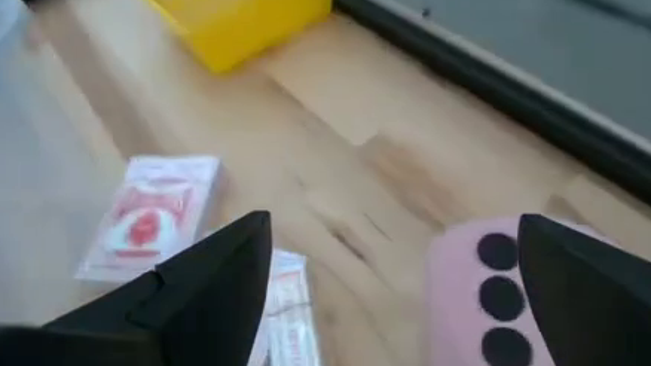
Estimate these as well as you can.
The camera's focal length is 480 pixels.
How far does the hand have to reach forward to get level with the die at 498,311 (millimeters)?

49

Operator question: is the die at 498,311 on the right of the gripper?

Yes

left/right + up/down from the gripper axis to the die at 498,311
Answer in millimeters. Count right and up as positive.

(43, -62)

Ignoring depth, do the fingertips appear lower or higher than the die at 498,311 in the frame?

Higher

